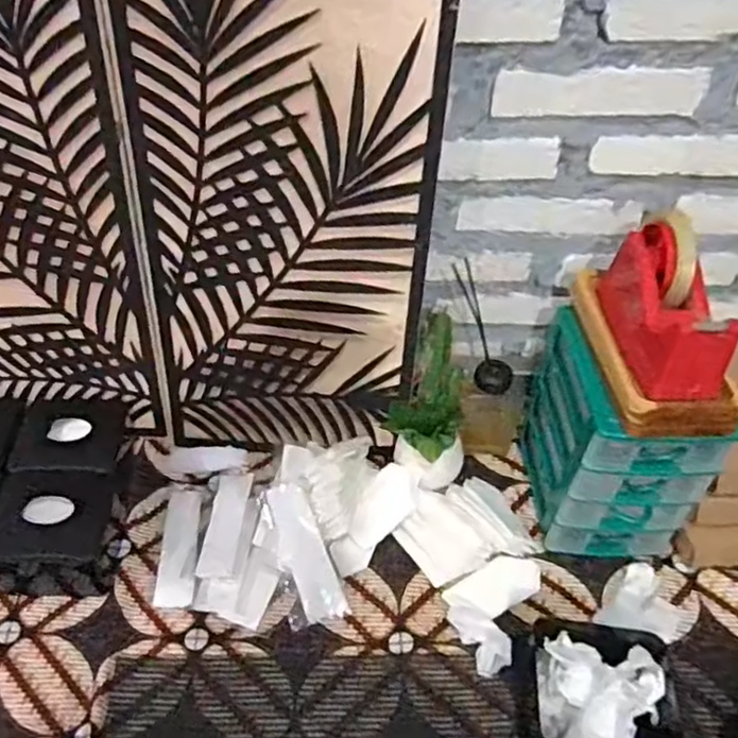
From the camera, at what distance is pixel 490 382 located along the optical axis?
33.90 inches

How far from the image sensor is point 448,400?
85.1 centimetres

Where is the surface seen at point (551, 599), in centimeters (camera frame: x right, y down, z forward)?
(19.1, 25.1, 78.5)

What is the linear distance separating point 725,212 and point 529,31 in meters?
0.30

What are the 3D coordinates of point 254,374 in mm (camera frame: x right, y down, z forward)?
(-144, 8, 852)

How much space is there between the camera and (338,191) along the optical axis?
28.43 inches

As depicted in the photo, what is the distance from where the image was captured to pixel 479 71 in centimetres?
69.4

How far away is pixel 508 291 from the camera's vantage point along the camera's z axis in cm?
88.3

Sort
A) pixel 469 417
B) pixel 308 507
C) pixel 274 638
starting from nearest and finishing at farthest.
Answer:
pixel 274 638 < pixel 308 507 < pixel 469 417

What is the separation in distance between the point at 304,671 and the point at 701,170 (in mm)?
644

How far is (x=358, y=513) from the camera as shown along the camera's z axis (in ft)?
2.67

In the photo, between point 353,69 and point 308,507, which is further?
point 308,507

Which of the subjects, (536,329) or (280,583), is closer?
(280,583)

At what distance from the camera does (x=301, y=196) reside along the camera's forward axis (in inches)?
28.42

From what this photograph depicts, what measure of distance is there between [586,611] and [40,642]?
580 millimetres

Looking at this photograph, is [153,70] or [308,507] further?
[308,507]

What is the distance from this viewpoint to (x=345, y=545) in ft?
2.62

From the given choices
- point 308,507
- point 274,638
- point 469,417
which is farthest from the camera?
point 469,417

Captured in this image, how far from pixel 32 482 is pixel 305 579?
321 mm

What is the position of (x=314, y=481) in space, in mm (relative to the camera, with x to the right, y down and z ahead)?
(-66, 131, 802)

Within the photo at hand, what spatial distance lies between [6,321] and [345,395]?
1.376ft

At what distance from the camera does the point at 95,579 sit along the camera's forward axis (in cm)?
75.0

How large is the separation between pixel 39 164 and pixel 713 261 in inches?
28.78
